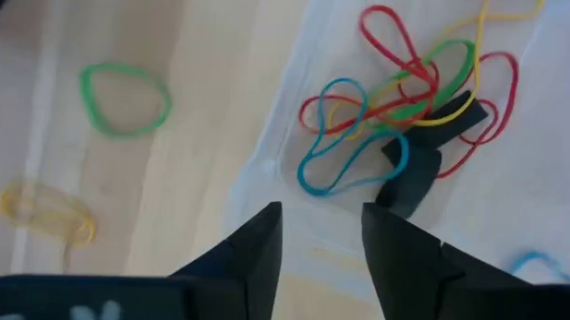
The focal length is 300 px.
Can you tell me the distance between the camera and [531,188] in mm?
192

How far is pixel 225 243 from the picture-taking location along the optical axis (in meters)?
0.072

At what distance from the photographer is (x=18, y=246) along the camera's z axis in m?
0.238

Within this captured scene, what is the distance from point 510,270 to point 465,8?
175 millimetres

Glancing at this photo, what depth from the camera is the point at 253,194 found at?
0.695ft

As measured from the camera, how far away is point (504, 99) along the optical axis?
18.2 centimetres

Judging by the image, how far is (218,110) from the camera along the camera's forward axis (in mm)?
205

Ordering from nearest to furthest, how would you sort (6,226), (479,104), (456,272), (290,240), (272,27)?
(456,272)
(479,104)
(272,27)
(290,240)
(6,226)

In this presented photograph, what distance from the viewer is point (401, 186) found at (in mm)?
176

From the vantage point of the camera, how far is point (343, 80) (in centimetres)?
19.2

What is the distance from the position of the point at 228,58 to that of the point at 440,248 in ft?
0.568

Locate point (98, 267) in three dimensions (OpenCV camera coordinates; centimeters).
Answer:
(-14.8, 8.6, 23.4)

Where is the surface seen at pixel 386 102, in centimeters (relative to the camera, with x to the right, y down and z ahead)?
(6.4, -3.6, 18.9)

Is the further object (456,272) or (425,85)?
(425,85)

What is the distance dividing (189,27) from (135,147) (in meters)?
0.092

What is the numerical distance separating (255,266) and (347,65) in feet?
0.522

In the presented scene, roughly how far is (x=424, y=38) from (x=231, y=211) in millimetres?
171

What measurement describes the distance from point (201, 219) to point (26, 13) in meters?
0.189

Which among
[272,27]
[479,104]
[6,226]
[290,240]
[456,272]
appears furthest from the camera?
[6,226]

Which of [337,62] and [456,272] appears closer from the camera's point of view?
[456,272]

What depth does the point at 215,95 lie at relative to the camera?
203 millimetres

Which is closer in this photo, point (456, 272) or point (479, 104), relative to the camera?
point (456, 272)

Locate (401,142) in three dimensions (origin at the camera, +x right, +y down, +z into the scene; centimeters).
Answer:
(6.7, -1.0, 17.3)
